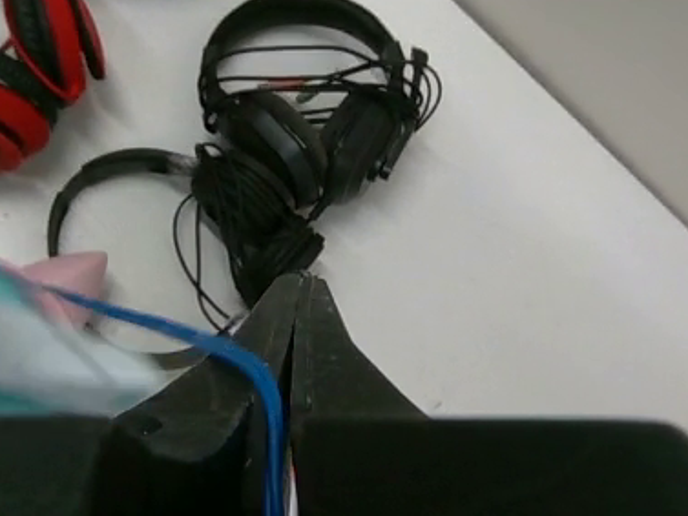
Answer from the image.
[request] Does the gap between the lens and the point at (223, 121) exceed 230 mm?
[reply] Yes.
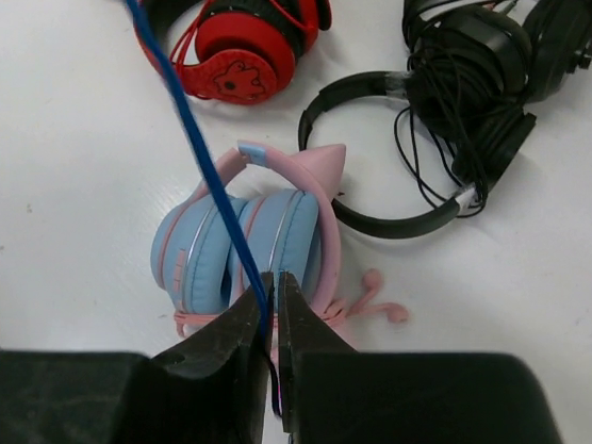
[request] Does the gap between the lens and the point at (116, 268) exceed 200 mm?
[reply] Yes.
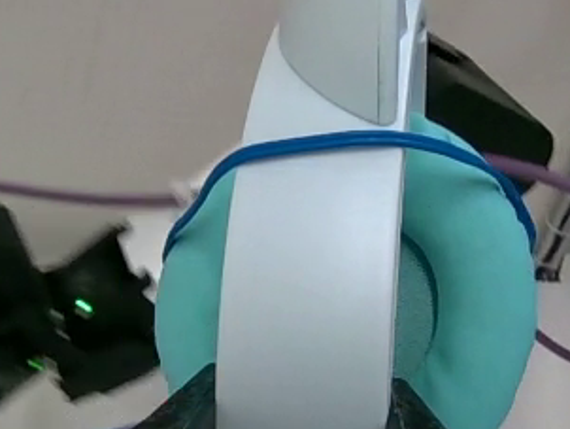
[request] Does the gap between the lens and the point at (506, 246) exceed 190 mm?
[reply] No.
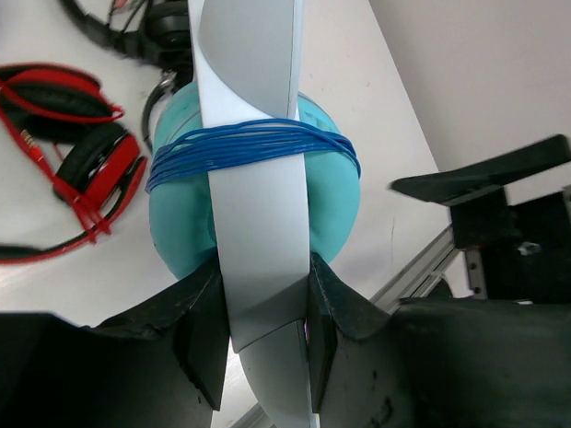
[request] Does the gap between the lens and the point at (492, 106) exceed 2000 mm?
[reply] No.
